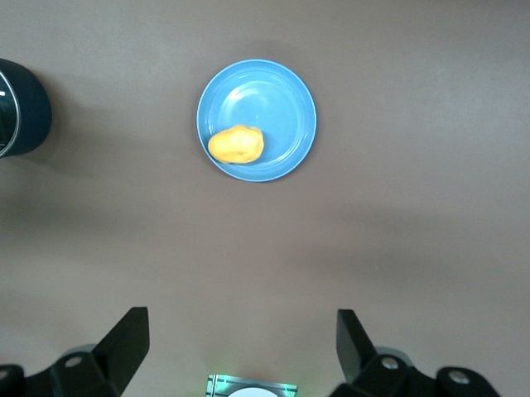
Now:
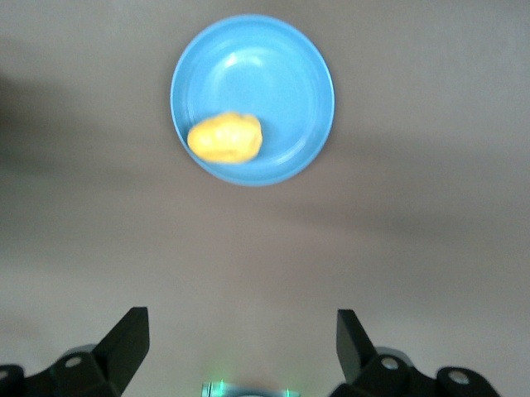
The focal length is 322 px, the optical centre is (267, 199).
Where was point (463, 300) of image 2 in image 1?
[435, 288]
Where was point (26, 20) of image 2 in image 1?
[98, 64]
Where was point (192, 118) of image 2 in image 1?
[211, 131]
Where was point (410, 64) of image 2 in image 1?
[370, 93]
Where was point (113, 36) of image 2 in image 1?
[158, 74]
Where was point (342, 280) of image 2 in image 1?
[331, 269]
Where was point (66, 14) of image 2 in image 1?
[126, 60]
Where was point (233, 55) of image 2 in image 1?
[243, 86]
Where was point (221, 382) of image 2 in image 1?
[226, 375]
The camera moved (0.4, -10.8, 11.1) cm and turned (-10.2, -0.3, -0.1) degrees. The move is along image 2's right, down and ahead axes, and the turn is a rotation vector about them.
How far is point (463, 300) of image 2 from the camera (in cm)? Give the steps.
Same point in image 1: (435, 288)
Lens distortion: small
Without the rotation = (435, 288) rotated by (10.2, 0.3, 0.1) degrees = (432, 229)
Parallax in y = 229 - 300 = -71 px
Pixels from centre = 229 - 199 = 30 px
Depth = (focal length * move down - pixels from centre * move ahead) / parallax = (322 * (-10.8) - 30 * 11.1) / (-71) = (-3477.6 - 333) / (-71) = -3810.6 / (-71) = 53.7 cm
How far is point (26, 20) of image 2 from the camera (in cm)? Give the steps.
Same point in image 1: (98, 64)
Lens distortion: small
Without the rotation = (98, 64) rotated by (10.2, 0.3, 0.1) degrees = (84, -9)
Parallax in x = 84 - 26 = 58 px
Pixels from centre = 84 - 267 = -183 px
Depth = (focal length * move right - pixels from centre * move ahead) / parallax = (322 * 0.4 - (-183) * 11.1) / 58 = (128.8 - (-2031.3)) / 58 = 2160.1 / 58 = 37.2 cm
